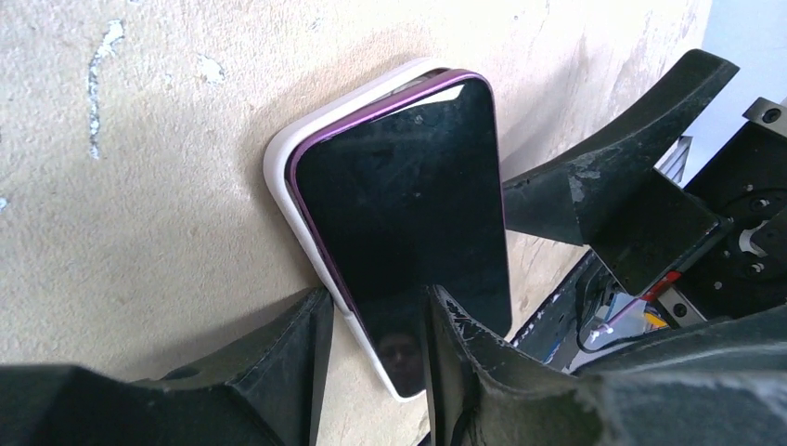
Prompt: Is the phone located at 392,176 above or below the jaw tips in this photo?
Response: The phone located at 392,176 appears above the jaw tips in the photo.

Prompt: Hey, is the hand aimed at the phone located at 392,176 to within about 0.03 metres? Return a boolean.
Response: false

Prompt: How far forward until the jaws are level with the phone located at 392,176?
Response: The phone located at 392,176: 14 millimetres.

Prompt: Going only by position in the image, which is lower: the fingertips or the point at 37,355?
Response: In the image, the point at 37,355 appears lower than the fingertips.

